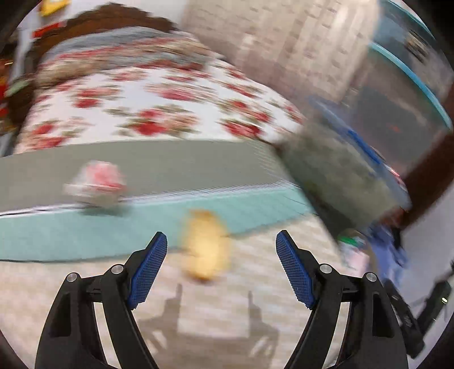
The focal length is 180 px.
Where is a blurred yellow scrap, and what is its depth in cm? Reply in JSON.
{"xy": [206, 247], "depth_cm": 21.1}
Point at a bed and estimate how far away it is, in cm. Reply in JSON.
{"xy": [127, 109], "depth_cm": 50.3}
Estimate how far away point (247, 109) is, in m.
0.756
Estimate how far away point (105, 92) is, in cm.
54.5
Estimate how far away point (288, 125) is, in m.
0.825
